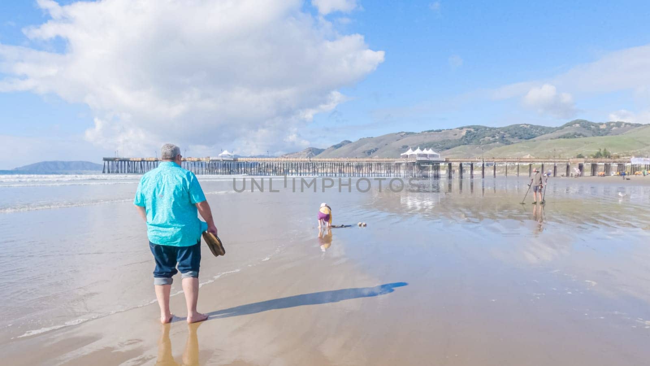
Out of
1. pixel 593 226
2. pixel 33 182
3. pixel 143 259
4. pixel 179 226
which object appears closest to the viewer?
pixel 179 226

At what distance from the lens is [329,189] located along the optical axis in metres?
29.1

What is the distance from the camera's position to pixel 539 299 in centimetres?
416

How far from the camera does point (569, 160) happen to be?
6488cm

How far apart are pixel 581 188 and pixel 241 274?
31.4 meters

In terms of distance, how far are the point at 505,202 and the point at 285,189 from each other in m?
17.4

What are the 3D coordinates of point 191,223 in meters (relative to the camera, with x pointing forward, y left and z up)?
(3.57, 1.34, -0.41)

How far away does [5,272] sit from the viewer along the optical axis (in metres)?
5.61

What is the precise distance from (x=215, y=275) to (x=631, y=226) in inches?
413

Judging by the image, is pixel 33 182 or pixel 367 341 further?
pixel 33 182

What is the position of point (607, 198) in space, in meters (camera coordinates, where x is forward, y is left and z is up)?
(18.17, -14.45, -0.80)

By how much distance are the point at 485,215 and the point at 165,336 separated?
1082 centimetres

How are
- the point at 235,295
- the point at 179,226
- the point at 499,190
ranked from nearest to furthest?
the point at 179,226 → the point at 235,295 → the point at 499,190

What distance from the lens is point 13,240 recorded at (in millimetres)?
8219

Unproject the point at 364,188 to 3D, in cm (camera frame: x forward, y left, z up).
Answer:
(3155, -349, -45)

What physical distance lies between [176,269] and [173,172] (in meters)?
1.27

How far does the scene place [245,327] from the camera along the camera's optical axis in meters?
3.54

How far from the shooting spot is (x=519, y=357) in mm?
2846

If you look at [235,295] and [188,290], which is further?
[235,295]

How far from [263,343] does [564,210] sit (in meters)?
13.7

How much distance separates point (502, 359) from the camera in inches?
111

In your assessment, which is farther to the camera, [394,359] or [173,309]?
[173,309]

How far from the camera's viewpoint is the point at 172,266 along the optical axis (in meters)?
3.65
